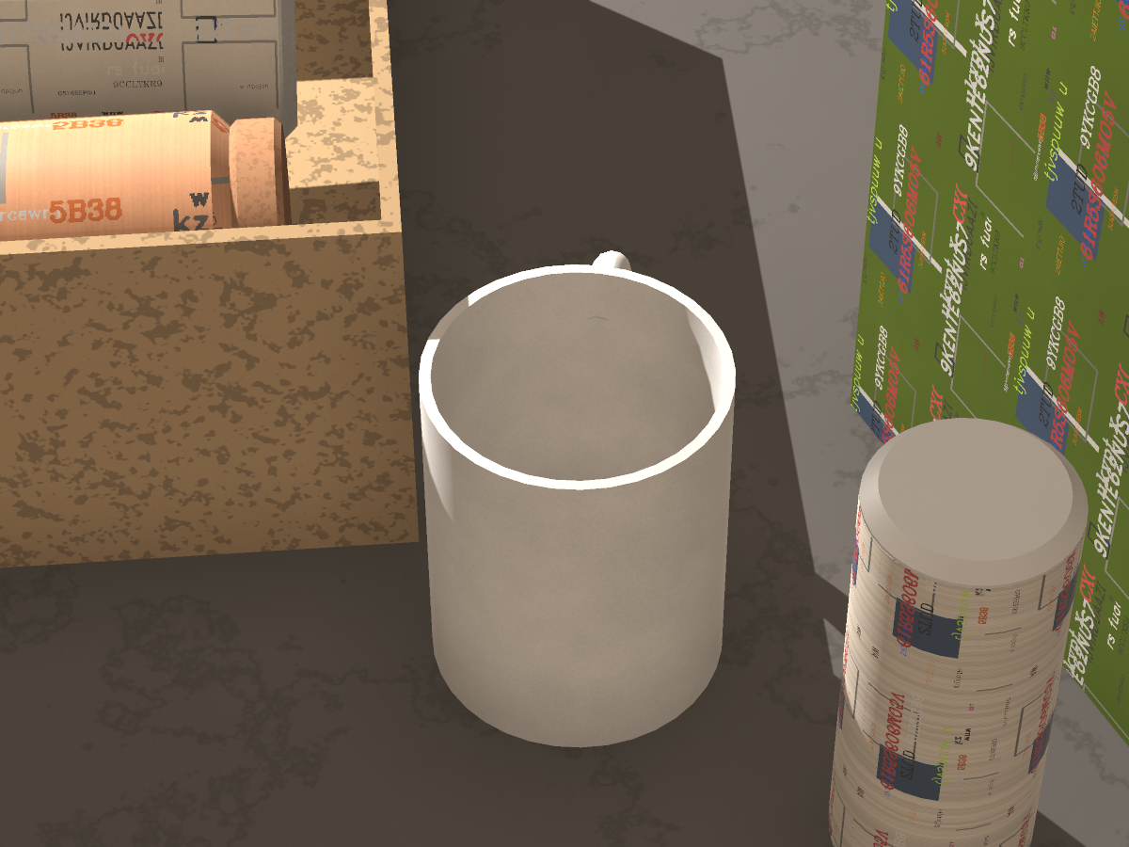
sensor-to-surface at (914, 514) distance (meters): 0.715
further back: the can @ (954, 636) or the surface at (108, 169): surface at (108, 169)
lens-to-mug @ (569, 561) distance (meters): 0.784
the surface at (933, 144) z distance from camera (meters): 0.820
